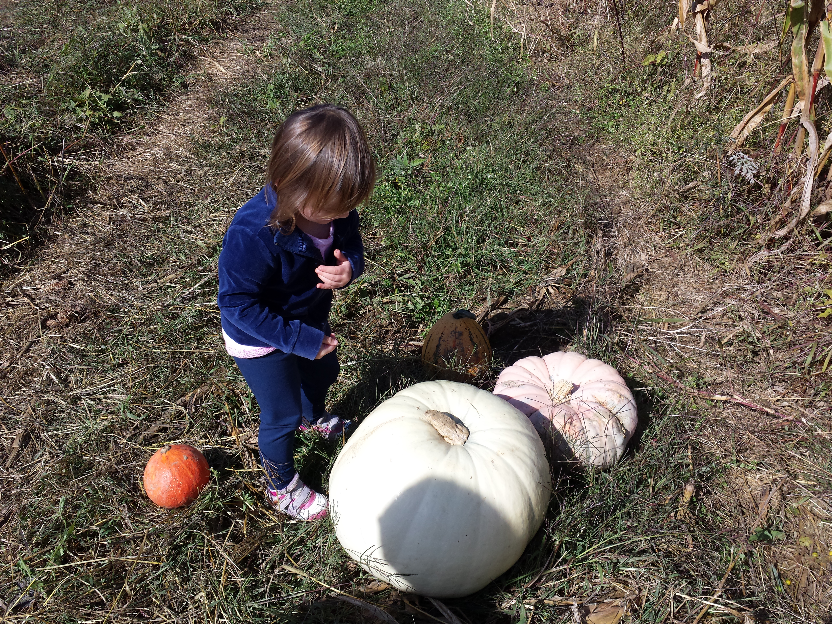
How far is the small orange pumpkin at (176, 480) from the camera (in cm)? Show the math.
Opposite edges: (143, 476), (209, 476)
Actual size ~ 28.3 cm
Size in the image = 209 - 143 = 66 px
Focal length ~ 530 px
Depth = focal length * actual size / size in the image = 530 * 28.3 / 66 = 227.3 cm
